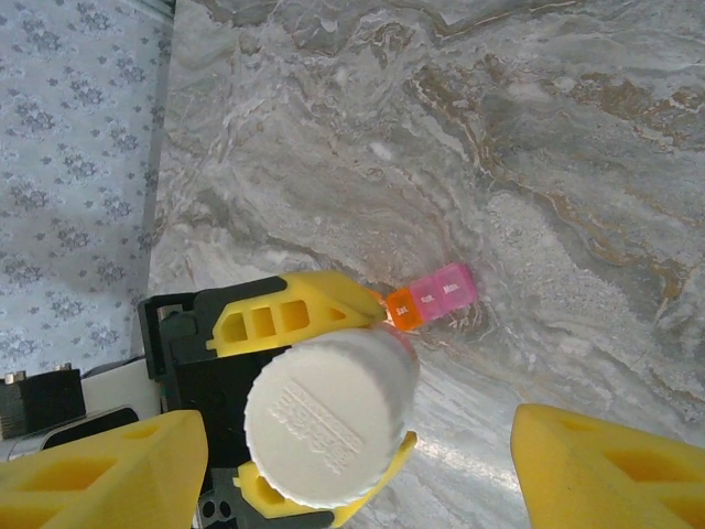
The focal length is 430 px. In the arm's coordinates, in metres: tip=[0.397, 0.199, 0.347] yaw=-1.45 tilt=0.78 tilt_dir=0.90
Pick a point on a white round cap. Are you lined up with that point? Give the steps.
White round cap: pixel (326, 410)
Where the gripper would land if lowered straight down: (395, 411)
Error right in the image ≈ -0.016 m
Error up in the image ≈ -0.001 m
Image right, in the arm's axes = (cos(yaw), sin(yaw)) = (cos(-1.45), sin(-1.45)) = (0.121, -0.993)
Image up, in the arm's axes = (-sin(yaw), cos(yaw)) = (0.993, 0.121)
Move = error right × image right + error up × image up = -0.016 × (0.121, -0.993) + (-0.001) × (0.993, 0.121) = (-0.003, 0.016) m
Goal = tip + move = (0.397, 0.199) + (-0.003, 0.016) = (0.394, 0.215) m
Length of the move = √((-0.003)² + 0.016²) = 0.016 m
Lined up (within 0.02 m)? 0.016 < 0.02, so yes
